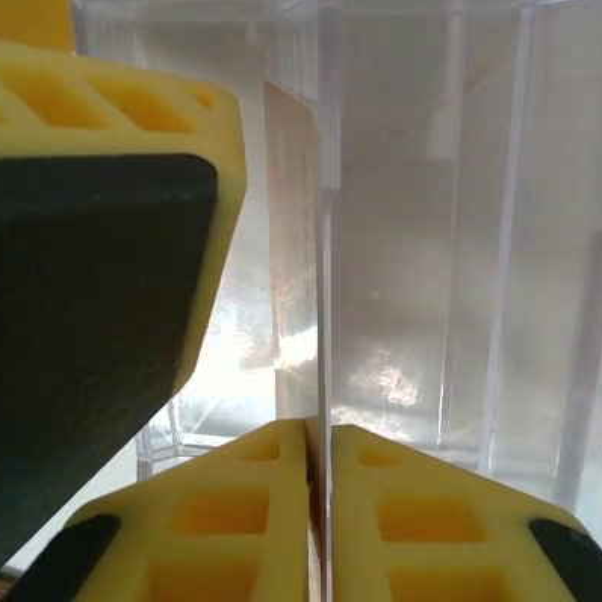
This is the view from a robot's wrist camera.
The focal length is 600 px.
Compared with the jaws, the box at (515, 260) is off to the right.
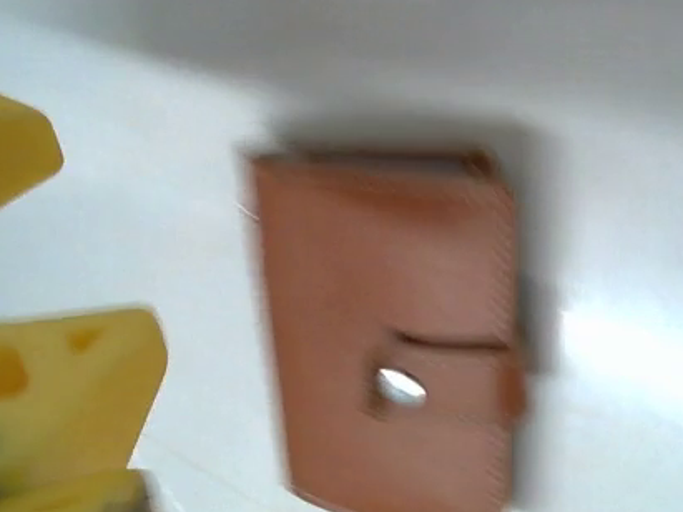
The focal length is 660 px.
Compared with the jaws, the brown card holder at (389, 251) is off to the left.
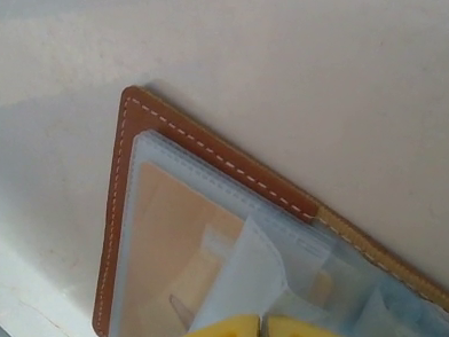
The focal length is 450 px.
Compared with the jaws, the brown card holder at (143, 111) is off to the left.
